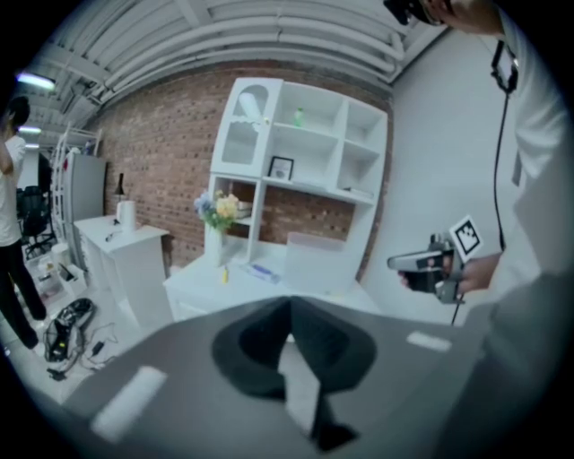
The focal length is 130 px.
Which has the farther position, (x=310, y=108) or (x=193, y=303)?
(x=310, y=108)

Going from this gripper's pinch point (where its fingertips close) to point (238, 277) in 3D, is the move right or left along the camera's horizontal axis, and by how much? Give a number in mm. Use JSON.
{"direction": "left", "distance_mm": 261}

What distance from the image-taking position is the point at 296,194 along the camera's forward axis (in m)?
1.021

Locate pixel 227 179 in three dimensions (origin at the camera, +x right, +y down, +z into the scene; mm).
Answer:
(-419, -353, 849)

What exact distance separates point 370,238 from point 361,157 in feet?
2.302

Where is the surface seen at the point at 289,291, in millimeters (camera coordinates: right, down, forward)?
(5, 292, 612)

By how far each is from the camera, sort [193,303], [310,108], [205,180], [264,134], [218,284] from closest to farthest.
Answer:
1. [193,303]
2. [218,284]
3. [264,134]
4. [310,108]
5. [205,180]

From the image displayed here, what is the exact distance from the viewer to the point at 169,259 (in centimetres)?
112.7

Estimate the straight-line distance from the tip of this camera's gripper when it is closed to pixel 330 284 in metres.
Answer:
0.574

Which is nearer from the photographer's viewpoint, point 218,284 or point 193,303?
point 193,303

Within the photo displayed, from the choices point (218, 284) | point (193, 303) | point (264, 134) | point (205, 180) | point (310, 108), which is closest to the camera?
point (193, 303)

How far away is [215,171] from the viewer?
0.672 metres

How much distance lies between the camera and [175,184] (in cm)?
98.0

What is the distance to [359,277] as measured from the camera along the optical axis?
119.7cm

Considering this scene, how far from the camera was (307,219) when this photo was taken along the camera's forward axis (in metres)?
1.062

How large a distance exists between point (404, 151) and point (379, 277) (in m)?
1.085

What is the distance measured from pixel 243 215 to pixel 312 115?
0.916m

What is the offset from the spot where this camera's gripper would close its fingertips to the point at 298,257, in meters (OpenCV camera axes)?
(0.035, 0.064, 0.471)

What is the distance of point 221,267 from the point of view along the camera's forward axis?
0.681 metres

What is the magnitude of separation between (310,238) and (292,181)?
1.163 feet

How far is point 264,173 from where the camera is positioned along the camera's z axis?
2.420ft

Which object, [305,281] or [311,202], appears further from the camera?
[311,202]

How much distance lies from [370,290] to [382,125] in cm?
131.0

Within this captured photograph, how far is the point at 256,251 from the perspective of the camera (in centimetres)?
99.1

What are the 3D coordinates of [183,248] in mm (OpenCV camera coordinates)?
(-1011, 172, 1106)

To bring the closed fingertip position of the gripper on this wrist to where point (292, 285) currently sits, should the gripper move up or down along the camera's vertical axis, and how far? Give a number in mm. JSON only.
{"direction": "down", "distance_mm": 209}

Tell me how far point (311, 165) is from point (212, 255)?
87.4 centimetres
